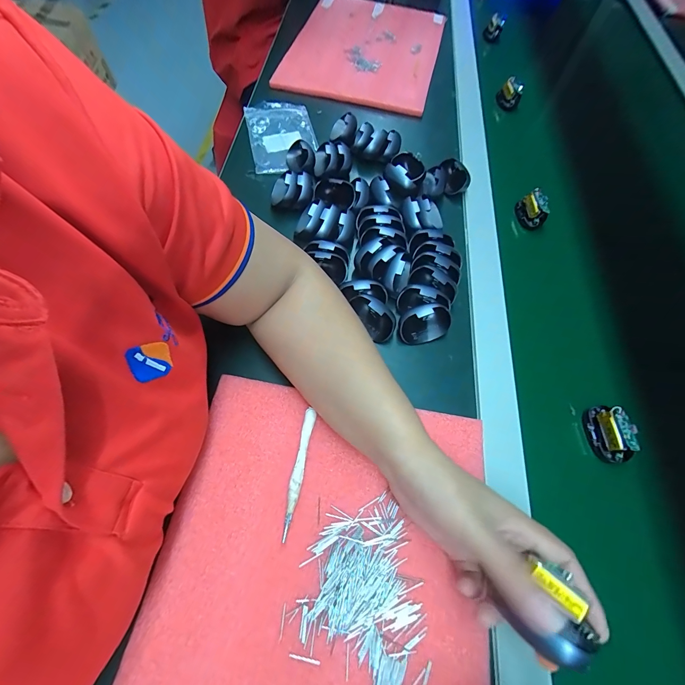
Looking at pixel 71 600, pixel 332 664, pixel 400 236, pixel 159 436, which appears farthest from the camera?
pixel 400 236

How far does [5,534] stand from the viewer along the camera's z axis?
0.15 metres

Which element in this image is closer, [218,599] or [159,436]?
[159,436]

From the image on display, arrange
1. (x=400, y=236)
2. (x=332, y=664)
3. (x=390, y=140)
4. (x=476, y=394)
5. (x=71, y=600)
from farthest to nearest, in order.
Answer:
1. (x=390, y=140)
2. (x=400, y=236)
3. (x=476, y=394)
4. (x=332, y=664)
5. (x=71, y=600)

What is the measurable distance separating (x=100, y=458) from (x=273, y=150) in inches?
18.90

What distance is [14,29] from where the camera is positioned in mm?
134

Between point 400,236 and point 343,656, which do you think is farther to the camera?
point 400,236

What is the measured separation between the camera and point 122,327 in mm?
183

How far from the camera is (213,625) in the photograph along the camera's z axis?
0.24 m

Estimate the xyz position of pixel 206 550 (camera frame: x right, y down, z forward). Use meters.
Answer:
(-0.110, 0.168, 0.264)

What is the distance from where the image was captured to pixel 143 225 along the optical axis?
176 millimetres

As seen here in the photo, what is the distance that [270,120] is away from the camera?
523 mm

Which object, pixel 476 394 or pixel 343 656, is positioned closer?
pixel 343 656

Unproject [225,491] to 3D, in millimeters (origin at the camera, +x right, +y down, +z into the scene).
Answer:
(-101, 129, 283)

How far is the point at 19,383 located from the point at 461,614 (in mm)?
321

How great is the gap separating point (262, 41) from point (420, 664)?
3.724 ft

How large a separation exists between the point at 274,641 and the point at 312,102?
70.9 centimetres

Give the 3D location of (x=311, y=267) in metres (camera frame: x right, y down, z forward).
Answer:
(-0.030, -0.072, 0.316)

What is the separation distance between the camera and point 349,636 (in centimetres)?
24.4

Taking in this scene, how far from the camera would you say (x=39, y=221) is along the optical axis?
14.0 cm

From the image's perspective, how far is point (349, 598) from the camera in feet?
0.83

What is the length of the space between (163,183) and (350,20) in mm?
781

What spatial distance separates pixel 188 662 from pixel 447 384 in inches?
12.35
